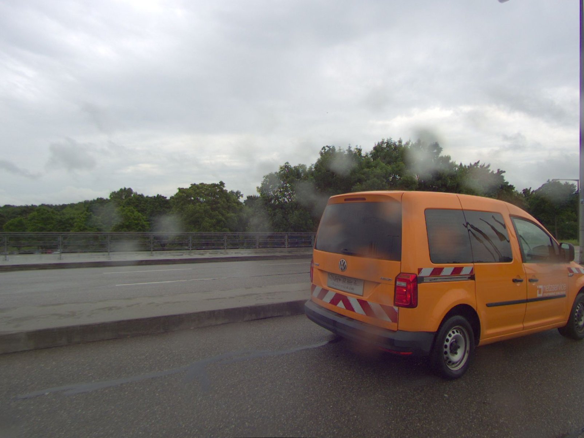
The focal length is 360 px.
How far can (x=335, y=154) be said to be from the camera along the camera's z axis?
28.2 meters

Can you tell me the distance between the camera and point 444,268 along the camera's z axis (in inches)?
137

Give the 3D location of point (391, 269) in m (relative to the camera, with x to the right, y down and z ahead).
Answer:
(0.85, 0.42, 3.13)

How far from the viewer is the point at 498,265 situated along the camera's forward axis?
409cm

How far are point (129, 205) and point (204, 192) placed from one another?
64.3 feet

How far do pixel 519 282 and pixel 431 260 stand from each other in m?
1.55

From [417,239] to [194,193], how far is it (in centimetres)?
6128

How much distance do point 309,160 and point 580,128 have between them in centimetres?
1781

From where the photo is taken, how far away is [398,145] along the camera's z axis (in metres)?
30.9

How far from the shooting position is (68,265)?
1417 cm

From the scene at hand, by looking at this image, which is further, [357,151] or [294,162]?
[357,151]

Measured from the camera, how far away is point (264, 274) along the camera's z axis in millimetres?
2849

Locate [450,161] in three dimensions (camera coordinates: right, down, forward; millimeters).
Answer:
(14451, -5061, 33460)

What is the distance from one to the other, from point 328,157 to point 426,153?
9.80 meters

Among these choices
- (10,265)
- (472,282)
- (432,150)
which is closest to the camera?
(472,282)

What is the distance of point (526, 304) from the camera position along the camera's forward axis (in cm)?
424

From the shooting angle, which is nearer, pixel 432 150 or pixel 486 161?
pixel 432 150

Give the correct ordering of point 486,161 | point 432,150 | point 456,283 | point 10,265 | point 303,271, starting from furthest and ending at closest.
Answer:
point 486,161, point 432,150, point 10,265, point 456,283, point 303,271

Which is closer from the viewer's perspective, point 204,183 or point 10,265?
point 10,265

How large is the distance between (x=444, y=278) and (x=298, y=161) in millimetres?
26849

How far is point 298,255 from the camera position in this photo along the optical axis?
2.72 meters

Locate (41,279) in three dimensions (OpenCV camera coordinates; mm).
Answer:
(-6792, 1583, 9446)

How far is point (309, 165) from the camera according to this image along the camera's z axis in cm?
2826
